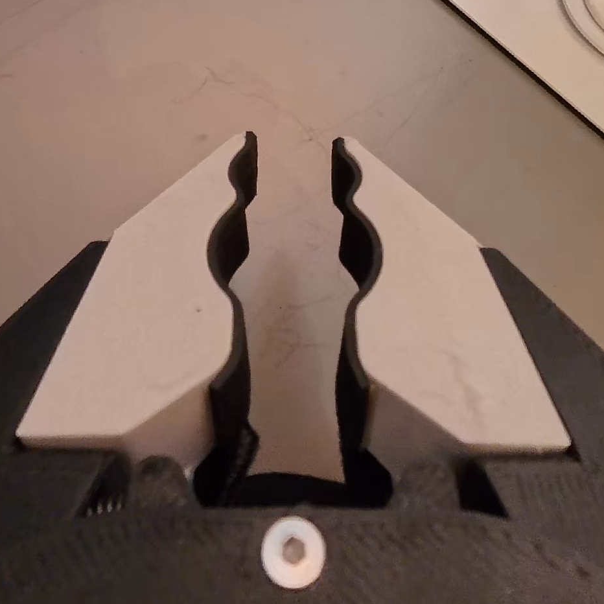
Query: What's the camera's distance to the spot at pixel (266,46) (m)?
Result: ~0.20 m
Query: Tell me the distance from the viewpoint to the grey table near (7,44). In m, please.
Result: ~0.17 m
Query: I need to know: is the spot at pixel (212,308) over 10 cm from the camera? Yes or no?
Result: no
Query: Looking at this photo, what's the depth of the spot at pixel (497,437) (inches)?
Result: ~3 in
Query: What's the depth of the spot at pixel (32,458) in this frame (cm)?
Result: ~7 cm
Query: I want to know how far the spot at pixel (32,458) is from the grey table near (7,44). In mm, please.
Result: ~170 mm
